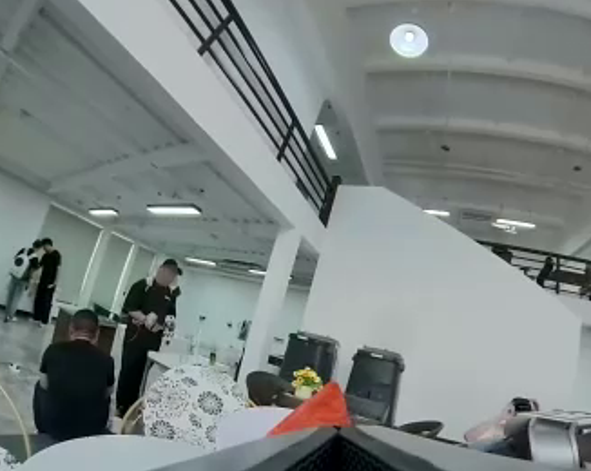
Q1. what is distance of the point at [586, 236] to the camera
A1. Roughly 506 centimetres.

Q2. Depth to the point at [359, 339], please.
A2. The point at [359, 339] sits about 324 centimetres away.

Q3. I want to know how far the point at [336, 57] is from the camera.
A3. Somewhere near 384 centimetres.

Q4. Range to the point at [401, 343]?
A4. Its depth is about 302 centimetres.

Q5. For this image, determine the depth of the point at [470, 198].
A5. Approximately 625 centimetres.

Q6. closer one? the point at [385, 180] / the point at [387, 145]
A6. The point at [387, 145] is the nearer one.

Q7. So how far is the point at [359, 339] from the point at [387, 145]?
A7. I get 441 centimetres.

